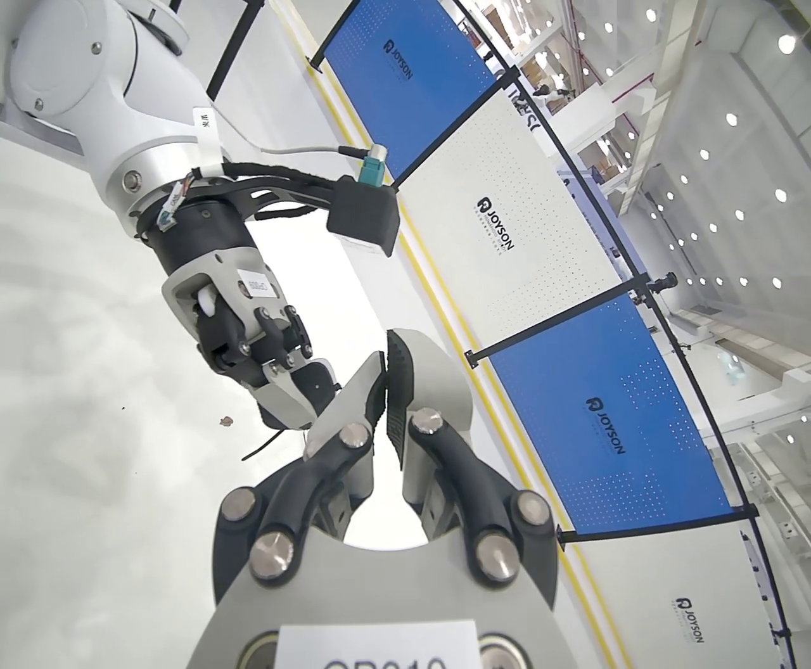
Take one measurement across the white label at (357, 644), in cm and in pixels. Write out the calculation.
True size ≈ 3.3 cm
Endpoints: (278, 644), (478, 644)
Size in pixels = 478 − 278 = 200 px
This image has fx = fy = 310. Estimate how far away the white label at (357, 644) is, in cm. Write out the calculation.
Distance from the camera = focal length × true size ÷ size in pixels = 310 × 3.3 ÷ 200 = 5.1 cm
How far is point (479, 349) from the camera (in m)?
2.08
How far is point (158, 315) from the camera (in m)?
0.34
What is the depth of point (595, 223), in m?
1.62
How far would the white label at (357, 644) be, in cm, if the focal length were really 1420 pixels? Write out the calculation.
Distance from the camera = focal length × true size ÷ size in pixels = 1420 × 3.3 ÷ 200 = 23.4 cm
